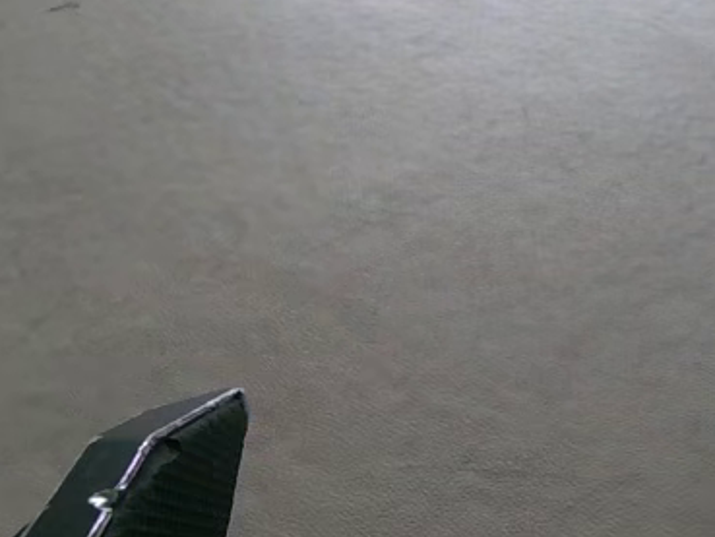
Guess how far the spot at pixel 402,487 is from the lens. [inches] 4.5 in
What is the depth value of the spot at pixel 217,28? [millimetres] 221 mm
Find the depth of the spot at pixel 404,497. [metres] 0.113 m
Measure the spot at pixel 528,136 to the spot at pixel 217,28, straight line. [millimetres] 97 mm
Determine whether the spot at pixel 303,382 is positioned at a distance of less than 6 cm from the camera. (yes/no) no
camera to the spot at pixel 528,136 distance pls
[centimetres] 17.3 cm
